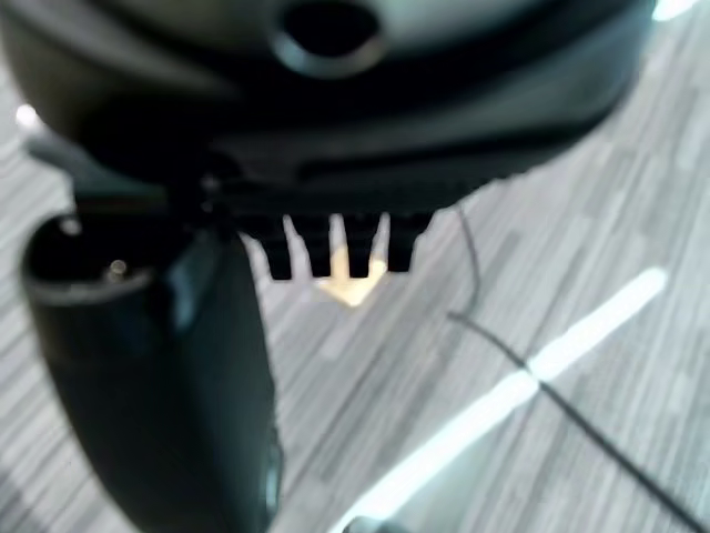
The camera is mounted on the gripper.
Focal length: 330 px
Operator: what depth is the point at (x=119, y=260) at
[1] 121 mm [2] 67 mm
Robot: 2
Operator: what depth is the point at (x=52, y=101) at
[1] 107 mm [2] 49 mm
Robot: 2
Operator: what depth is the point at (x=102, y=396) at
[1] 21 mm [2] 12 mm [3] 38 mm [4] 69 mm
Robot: 4
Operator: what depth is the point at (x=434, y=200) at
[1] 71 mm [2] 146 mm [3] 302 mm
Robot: 1
